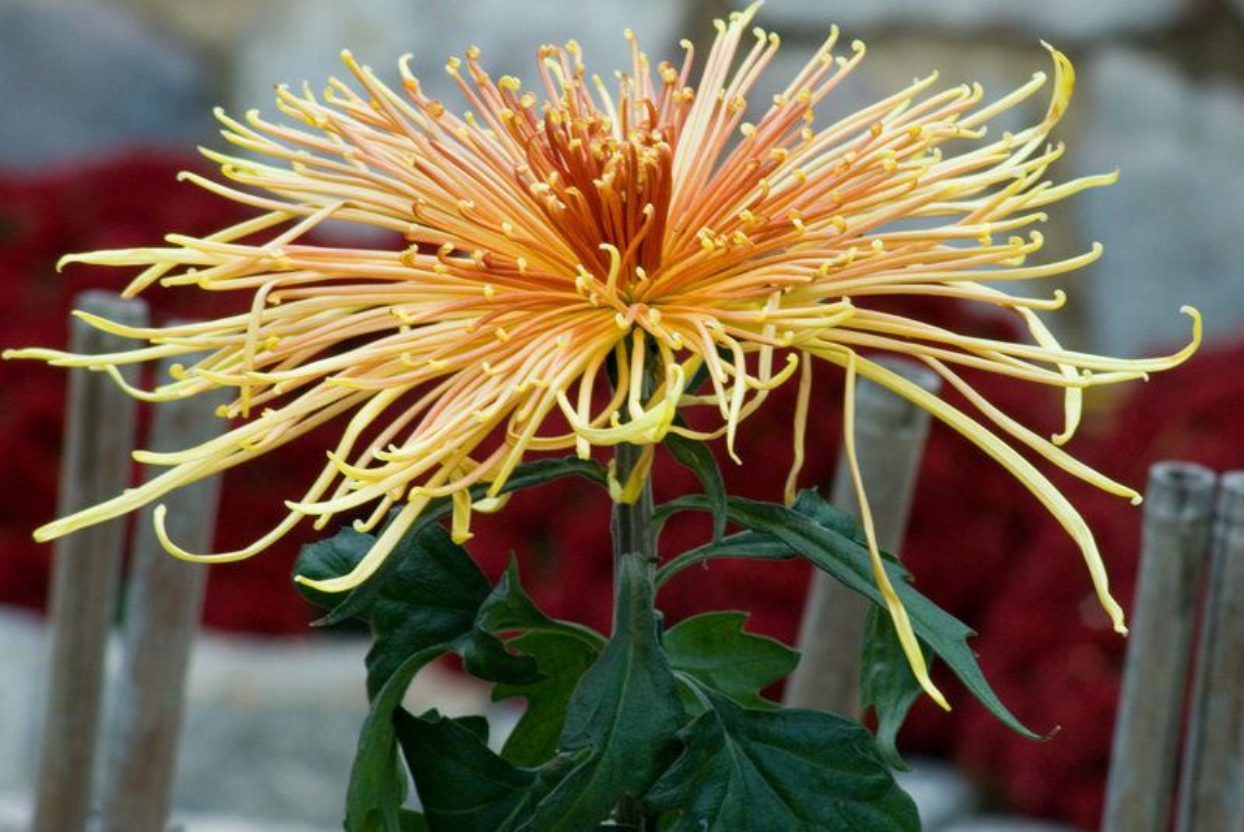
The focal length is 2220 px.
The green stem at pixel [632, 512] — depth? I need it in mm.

Looks like 356 millimetres.

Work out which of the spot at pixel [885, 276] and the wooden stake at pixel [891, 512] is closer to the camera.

The closer one is the spot at pixel [885, 276].

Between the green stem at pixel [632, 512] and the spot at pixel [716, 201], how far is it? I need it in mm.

It's about 52 millimetres.

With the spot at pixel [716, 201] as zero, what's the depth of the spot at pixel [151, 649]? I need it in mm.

183 millimetres, approximately.

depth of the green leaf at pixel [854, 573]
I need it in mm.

339 millimetres or so.

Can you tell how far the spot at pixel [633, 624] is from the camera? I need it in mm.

I'd estimate 337 millimetres.

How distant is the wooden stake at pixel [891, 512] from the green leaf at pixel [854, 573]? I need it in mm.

Straight line: 144 millimetres.

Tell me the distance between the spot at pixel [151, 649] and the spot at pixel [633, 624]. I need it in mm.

Around 222 millimetres, point to point.

